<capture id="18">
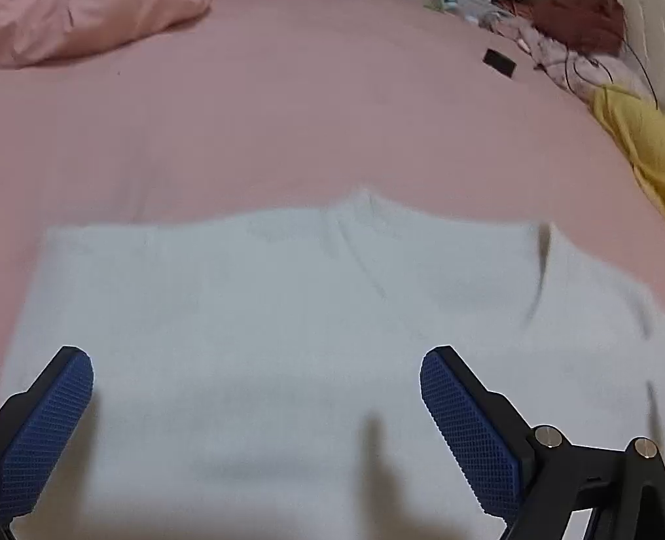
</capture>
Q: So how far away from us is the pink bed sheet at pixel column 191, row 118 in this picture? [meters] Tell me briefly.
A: 0.281 m, roughly.
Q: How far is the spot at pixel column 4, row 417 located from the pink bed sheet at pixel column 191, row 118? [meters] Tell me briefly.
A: Roughly 0.271 m in a straight line.
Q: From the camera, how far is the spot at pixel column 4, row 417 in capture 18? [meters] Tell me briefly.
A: Around 0.059 m.
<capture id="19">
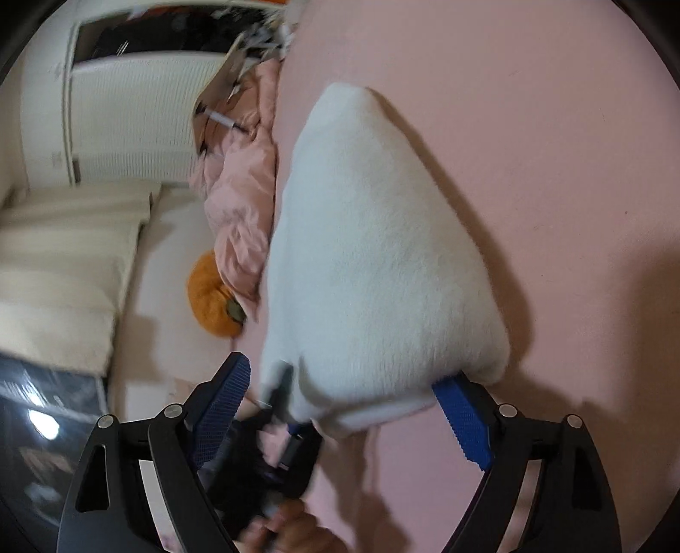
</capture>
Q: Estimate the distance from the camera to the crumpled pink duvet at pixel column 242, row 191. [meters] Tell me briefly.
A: Around 0.568 m.
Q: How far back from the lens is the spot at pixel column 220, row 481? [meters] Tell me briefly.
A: Roughly 0.137 m from the viewpoint.
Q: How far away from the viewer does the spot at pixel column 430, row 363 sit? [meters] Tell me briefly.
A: Close to 0.089 m.
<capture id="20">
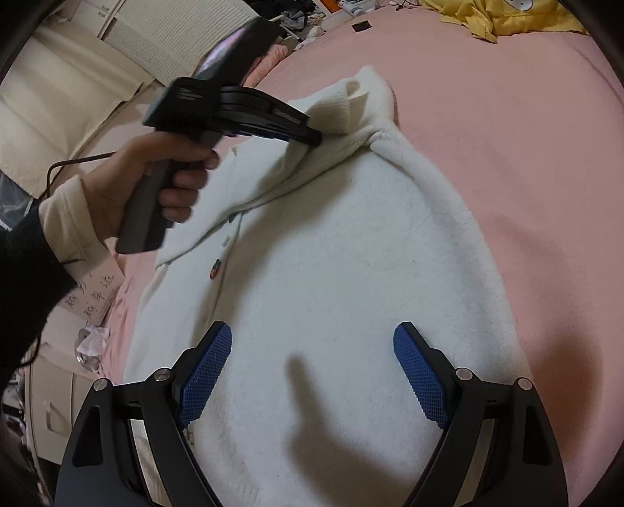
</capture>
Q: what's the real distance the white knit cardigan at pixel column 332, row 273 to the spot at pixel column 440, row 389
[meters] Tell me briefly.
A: Best guess: 0.105 m.
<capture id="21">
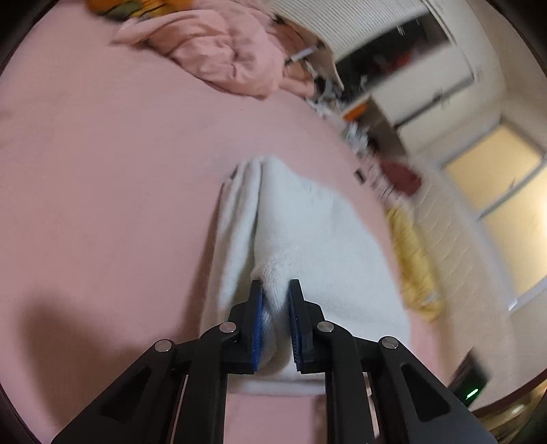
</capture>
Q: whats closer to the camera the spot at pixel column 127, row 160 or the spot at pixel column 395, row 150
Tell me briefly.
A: That would be the spot at pixel column 127, row 160.
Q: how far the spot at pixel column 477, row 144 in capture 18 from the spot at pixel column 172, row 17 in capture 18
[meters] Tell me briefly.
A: Around 0.388 m.
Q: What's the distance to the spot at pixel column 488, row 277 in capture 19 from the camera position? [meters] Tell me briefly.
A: The depth is 0.119 m.
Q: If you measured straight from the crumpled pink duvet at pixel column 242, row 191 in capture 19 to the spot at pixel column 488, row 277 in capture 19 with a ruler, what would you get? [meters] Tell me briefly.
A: Approximately 0.579 m.
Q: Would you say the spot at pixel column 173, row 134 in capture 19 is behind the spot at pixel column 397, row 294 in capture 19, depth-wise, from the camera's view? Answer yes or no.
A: yes
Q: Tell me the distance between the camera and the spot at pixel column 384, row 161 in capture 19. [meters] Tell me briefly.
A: 0.136 m or so.
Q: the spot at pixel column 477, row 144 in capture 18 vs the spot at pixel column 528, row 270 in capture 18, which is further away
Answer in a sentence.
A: It would be the spot at pixel column 477, row 144 in capture 18.
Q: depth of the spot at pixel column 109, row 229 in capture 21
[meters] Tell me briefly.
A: Estimated at 0.121 m.
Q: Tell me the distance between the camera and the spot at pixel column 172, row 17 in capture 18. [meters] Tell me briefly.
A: Somewhere near 0.394 m.
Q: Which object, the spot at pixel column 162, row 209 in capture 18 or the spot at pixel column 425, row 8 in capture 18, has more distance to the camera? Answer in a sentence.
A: The more distant is the spot at pixel column 425, row 8 in capture 18.
